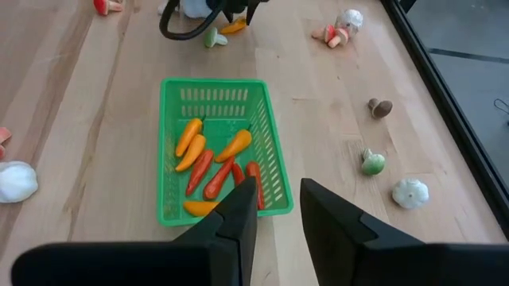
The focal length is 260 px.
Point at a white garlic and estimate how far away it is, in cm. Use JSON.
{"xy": [18, 175], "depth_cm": 22.2}
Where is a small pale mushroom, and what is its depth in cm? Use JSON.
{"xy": [380, 107], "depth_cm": 36.3}
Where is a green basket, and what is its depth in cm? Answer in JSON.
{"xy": [232, 100], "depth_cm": 30.1}
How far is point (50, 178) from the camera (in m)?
0.248
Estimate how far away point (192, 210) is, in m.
0.252
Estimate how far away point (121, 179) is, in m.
0.261
